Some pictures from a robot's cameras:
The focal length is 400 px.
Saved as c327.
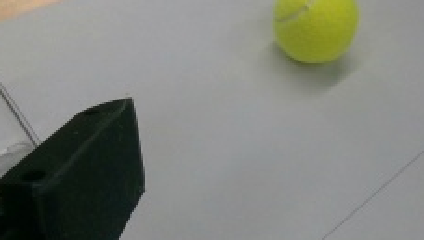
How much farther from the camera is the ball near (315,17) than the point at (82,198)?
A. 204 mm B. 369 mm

A

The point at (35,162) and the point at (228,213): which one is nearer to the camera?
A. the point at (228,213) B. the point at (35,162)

B

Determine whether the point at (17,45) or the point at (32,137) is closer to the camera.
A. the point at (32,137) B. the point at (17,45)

A

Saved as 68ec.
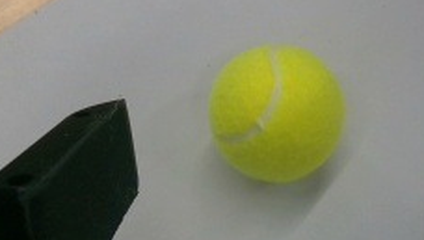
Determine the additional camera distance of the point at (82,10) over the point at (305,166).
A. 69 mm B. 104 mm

B

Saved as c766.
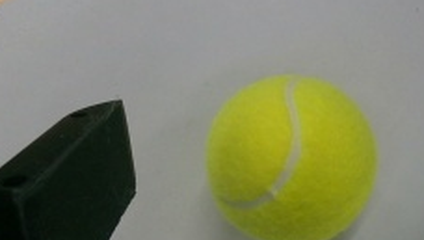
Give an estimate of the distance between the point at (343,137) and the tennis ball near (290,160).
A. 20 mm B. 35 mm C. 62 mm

A

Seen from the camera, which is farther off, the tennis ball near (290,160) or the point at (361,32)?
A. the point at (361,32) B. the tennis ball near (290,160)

A

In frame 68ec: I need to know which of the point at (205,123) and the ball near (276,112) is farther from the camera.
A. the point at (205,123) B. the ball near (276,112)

A

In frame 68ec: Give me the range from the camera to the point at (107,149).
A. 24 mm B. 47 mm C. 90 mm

C

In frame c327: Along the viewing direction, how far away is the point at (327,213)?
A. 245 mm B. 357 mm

A

